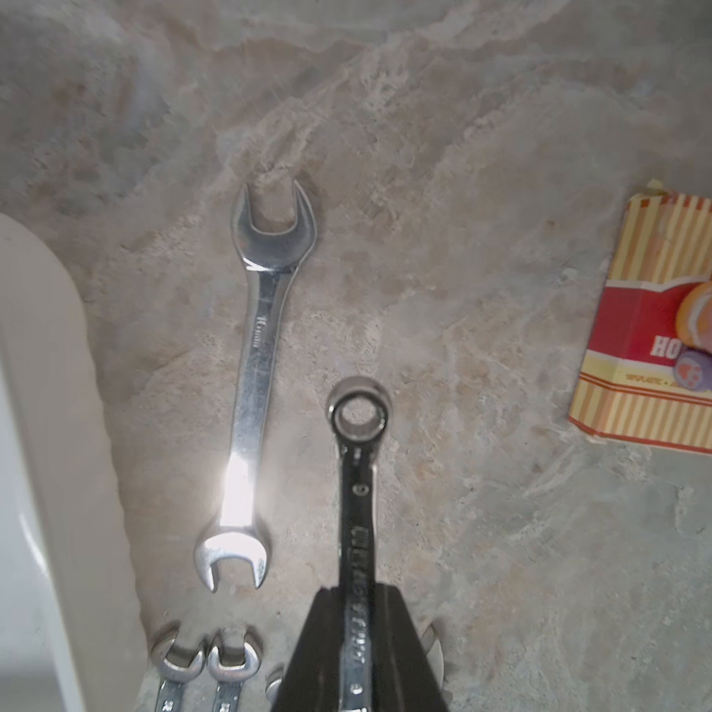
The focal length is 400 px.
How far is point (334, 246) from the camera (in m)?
0.17
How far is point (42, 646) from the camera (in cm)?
20.0
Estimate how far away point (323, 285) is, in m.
0.17
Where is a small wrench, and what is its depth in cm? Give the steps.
Pixel: (176, 673)
Endpoints: (150, 660), (190, 681)
Apparent size = √((190 - 150)² + (681 - 660)²) = 45 px
Physical size ≈ 2.2 cm
Depth = focal length × physical size / apparent size = 400 × 2.2 / 45 = 19.6 cm
